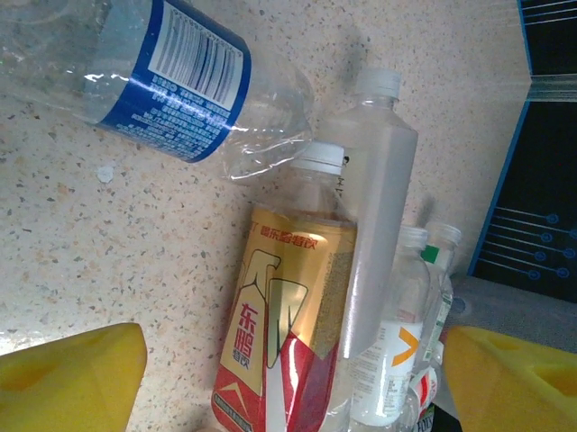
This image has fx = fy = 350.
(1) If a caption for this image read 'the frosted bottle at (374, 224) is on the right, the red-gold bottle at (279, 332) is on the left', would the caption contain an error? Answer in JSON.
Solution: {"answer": "no"}
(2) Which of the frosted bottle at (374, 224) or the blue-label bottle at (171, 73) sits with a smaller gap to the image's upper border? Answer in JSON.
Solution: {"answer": "the blue-label bottle"}
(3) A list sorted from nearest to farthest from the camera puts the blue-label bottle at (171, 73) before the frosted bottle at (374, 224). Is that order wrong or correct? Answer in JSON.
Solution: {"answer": "correct"}
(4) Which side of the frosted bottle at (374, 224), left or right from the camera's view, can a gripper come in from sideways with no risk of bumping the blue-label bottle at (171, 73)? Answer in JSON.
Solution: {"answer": "right"}
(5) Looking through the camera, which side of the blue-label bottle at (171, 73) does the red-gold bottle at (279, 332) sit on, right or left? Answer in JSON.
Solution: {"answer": "right"}
